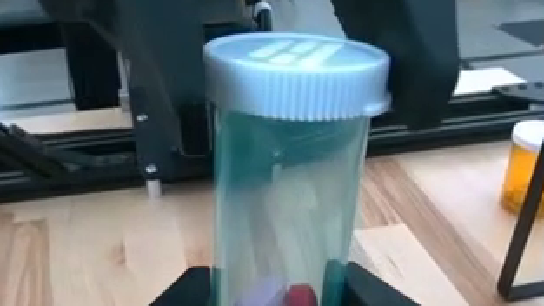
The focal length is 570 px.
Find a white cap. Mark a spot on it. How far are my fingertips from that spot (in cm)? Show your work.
Where the fingertips would meet: pixel (267, 290), depth: about 10.9 cm
White cap: pixel (299, 77), depth: about 7.1 cm
Ahead = object depth - fingertip depth = 7.1 - 10.9 = -3.8 cm
Right of the fingertips: about 0.0 cm
Down from the fingertips: about -3.3 cm
Distance = sqrt(ahead^2 + right^2 + down^2) = sqrt((-3.8)^2 + 0.0^2 + (-3.3)^2) = 5.0 cm
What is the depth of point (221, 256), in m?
0.09
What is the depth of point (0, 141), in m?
0.46
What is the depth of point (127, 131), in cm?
56.6
